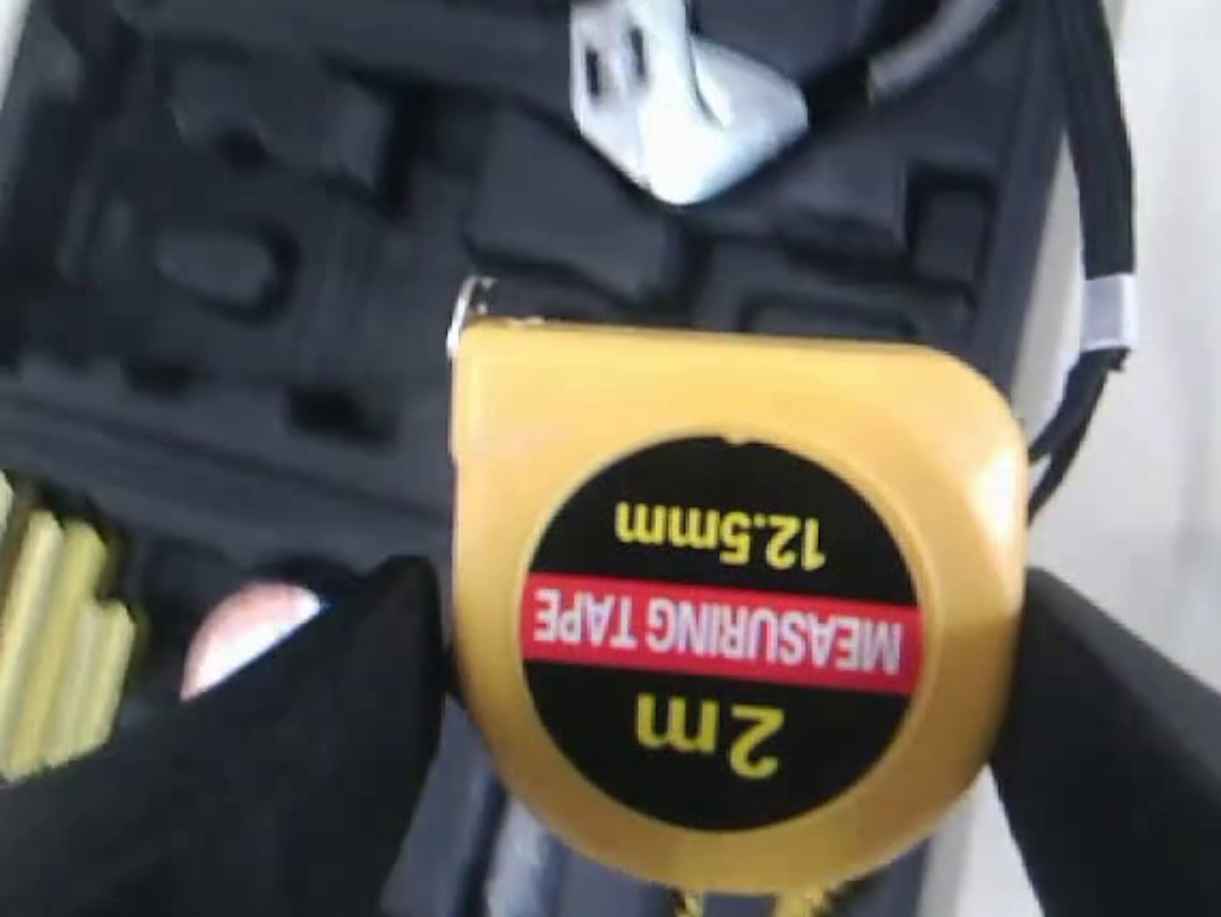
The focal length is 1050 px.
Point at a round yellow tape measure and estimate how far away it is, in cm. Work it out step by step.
Pixel: (740, 579)
Edge pixels: (455, 595), (1013, 632)
Apparent size = √((1013 − 455)² + (632 − 595)²) = 559 px
Real size ≈ 5.7 cm
Distance = focal length × real size ÷ apparent size = 1050 × 5.7 ÷ 559 = 10.7 cm
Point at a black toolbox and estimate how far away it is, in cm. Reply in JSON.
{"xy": [245, 234], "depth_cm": 27.3}
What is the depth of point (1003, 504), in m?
0.10
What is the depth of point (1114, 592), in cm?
22.0
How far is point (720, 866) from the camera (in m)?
0.11
